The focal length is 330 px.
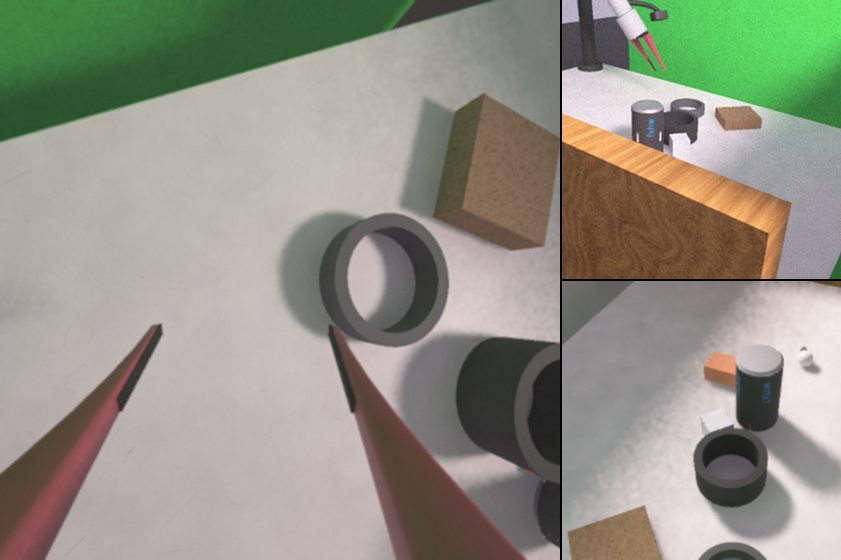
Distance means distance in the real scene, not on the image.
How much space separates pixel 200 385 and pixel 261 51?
0.579 meters

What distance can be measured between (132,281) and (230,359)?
81 mm

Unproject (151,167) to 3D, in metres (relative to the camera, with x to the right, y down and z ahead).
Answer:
(-0.083, -0.073, 0.210)

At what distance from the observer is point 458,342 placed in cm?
28.4

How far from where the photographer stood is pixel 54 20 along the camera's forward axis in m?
0.333

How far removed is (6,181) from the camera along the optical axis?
7.18 inches

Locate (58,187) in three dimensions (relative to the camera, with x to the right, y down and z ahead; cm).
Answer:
(-13.3, -5.5, 19.1)

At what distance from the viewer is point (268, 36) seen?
20.94 inches

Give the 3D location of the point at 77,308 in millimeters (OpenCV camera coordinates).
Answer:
(-121, 17, 191)

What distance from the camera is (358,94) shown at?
0.872ft

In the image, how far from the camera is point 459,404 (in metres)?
0.277

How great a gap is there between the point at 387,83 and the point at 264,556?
0.363 m

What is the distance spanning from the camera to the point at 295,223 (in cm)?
24.1

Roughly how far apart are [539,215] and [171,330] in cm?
30.6

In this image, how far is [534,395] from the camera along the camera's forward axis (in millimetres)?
308

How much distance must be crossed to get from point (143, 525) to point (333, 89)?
12.88 inches

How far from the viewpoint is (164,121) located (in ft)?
0.702
